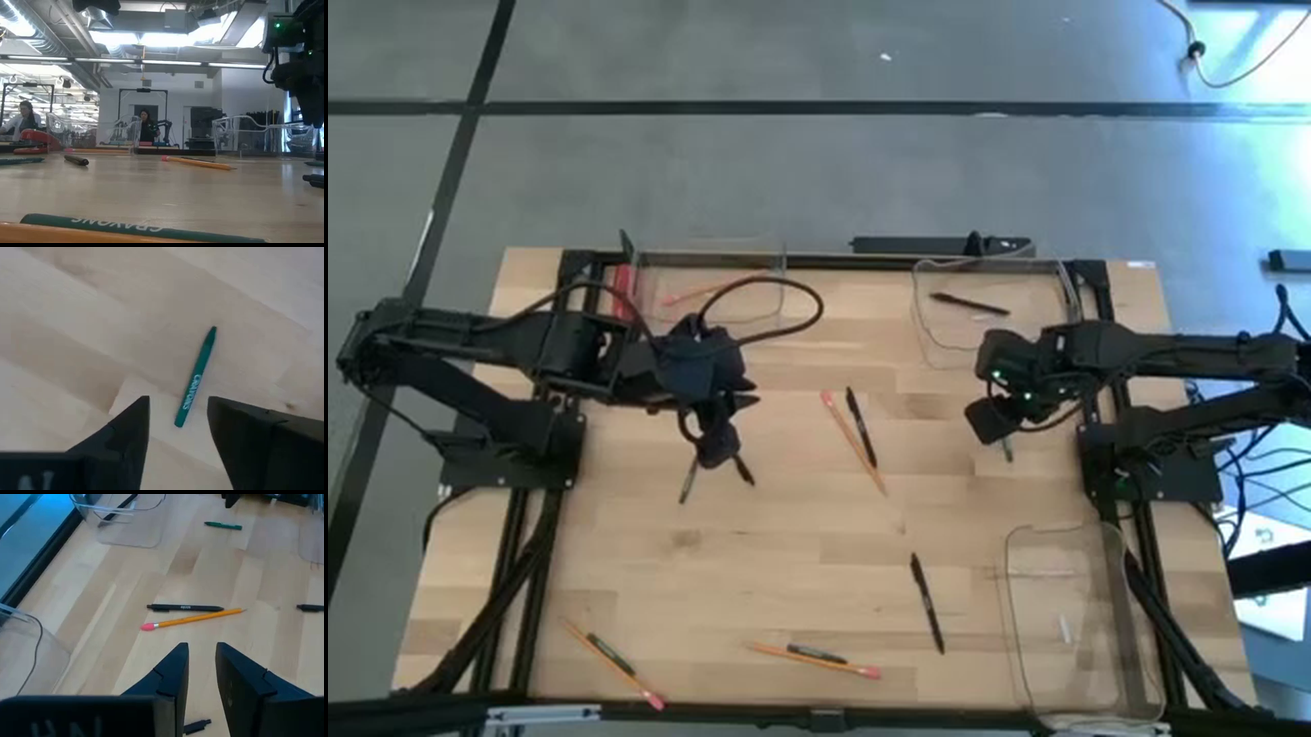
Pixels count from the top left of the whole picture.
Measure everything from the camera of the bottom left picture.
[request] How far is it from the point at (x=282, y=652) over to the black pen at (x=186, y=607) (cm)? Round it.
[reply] 19 centimetres
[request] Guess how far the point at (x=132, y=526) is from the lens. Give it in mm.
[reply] 515 millimetres
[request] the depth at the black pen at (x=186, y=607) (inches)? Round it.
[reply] 16 inches
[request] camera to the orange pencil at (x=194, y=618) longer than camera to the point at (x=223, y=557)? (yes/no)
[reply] No
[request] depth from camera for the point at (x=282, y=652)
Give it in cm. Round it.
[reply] 37 centimetres
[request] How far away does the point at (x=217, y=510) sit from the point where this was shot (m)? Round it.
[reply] 0.53 metres
